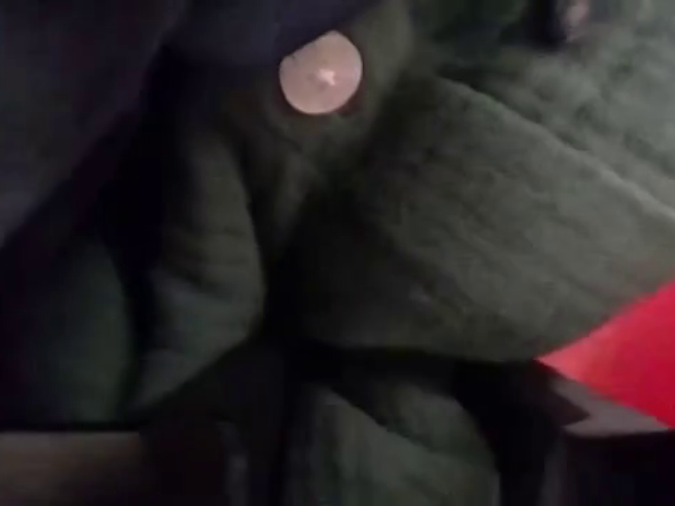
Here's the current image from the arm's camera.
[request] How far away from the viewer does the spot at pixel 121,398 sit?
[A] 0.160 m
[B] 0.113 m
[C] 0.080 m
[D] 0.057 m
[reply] [C] 0.080 m
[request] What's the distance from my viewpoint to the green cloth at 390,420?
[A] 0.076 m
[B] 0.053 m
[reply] [A] 0.076 m
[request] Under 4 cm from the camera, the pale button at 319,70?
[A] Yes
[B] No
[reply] [B] No
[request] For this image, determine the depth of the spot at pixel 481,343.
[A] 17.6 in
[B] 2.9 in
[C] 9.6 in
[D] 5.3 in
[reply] [B] 2.9 in
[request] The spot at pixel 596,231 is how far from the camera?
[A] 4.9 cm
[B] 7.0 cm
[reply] [B] 7.0 cm
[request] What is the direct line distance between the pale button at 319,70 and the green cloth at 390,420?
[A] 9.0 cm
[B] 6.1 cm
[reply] [B] 6.1 cm
